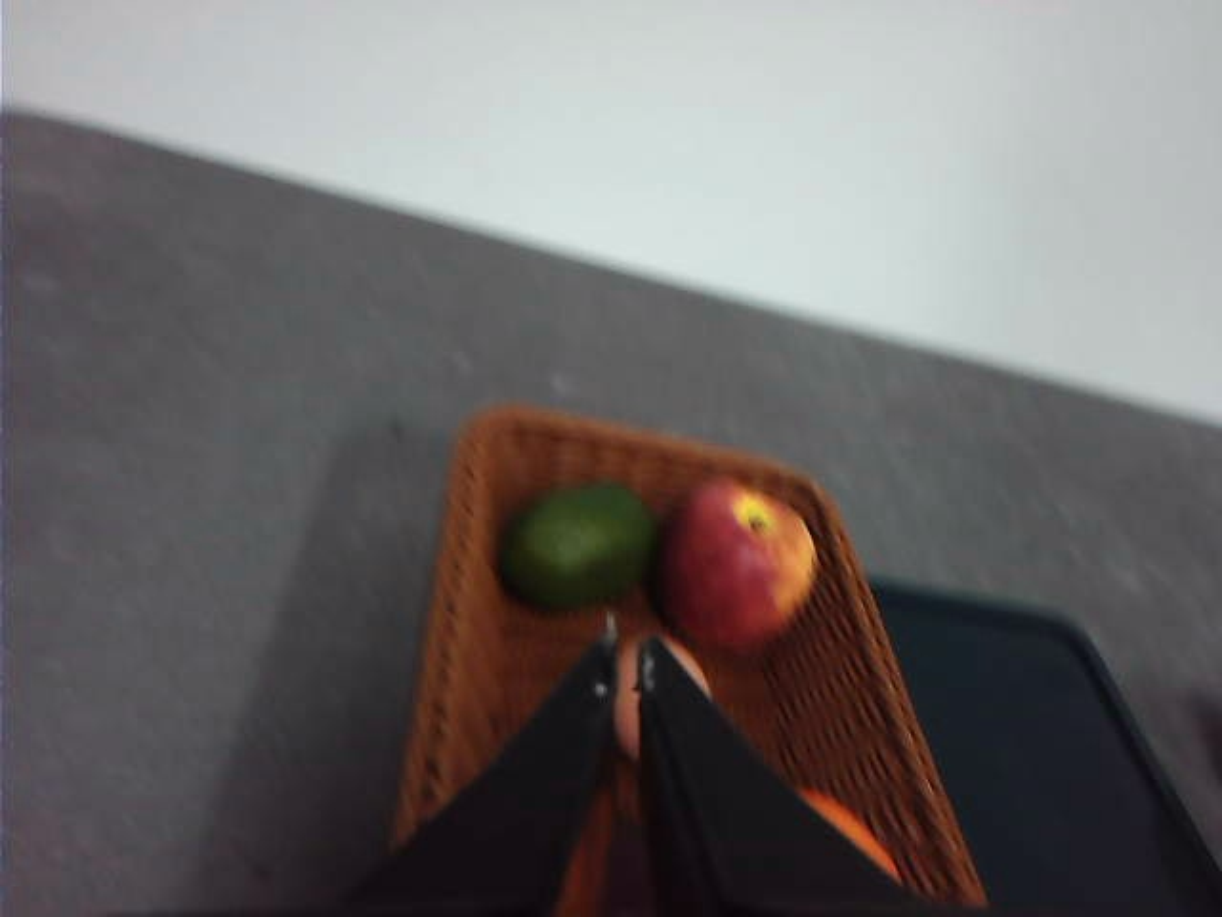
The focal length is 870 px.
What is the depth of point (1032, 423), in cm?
76.1
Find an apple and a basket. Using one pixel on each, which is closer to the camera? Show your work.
Apple: at (739, 564), depth ≈ 37.6 cm
Basket: at (478, 629), depth ≈ 33.8 cm
Depths: 33.8 < 37.6
Answer: basket
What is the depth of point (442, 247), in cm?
67.2
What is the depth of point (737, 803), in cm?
8.3
